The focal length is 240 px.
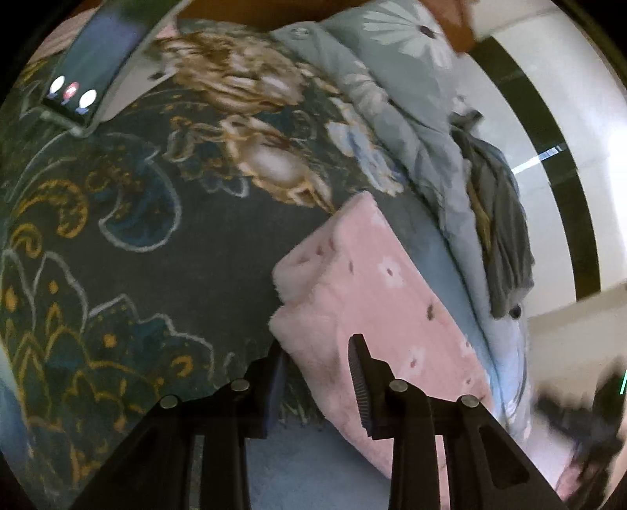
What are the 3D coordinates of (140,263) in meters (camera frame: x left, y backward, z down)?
(0.092, -0.102, -0.005)

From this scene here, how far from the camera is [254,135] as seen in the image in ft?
0.609

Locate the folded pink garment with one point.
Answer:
[376, 298]

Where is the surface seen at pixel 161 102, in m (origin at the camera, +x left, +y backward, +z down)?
(0.127, -0.128, -0.140)

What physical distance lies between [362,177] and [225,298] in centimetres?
23.1

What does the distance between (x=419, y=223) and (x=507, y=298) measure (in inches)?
10.04

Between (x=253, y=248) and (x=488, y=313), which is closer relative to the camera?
(x=253, y=248)

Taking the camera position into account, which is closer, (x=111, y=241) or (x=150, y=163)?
(x=111, y=241)

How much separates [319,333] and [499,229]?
1.475 feet

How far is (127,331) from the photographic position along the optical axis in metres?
0.087

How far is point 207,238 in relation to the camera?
0.133m

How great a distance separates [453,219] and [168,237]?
0.411 metres

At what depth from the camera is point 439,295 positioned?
316 mm

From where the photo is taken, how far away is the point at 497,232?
36.7 cm

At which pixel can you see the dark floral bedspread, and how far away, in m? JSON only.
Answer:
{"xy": [129, 220], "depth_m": 0.102}

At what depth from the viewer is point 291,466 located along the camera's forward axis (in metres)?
0.115

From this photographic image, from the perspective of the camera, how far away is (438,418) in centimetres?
6.2

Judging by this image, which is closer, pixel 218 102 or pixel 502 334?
pixel 218 102

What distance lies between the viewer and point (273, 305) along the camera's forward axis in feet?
0.487
